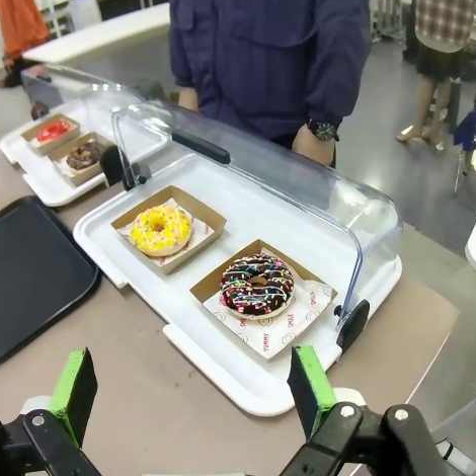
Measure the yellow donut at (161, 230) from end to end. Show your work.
True size ≈ 9.3 cm
Opposite edges: (131, 231), (190, 231)
Apparent size = 190 − 131 = 59 px
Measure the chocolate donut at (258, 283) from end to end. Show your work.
True size ≈ 9.1 cm
Opposite edges: (221, 285), (293, 285)
Apparent size = 293 − 221 = 72 px
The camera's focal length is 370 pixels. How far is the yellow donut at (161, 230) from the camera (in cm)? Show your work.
Distance from the camera = focal length × true size / apparent size = 370 × 9.3 / 59 = 58.3 cm
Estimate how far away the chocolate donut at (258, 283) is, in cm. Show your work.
Distance from the camera = focal length × true size / apparent size = 370 × 9.1 / 72 = 46.8 cm
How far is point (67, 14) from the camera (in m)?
3.507
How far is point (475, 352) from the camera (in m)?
1.161
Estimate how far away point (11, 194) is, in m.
0.732
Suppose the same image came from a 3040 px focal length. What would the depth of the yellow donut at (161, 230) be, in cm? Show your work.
Distance from the camera = focal length × true size / apparent size = 3040 × 9.3 / 59 = 479.2 cm
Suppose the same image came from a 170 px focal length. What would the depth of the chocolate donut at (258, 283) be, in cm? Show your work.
Distance from the camera = focal length × true size / apparent size = 170 × 9.1 / 72 = 21.5 cm
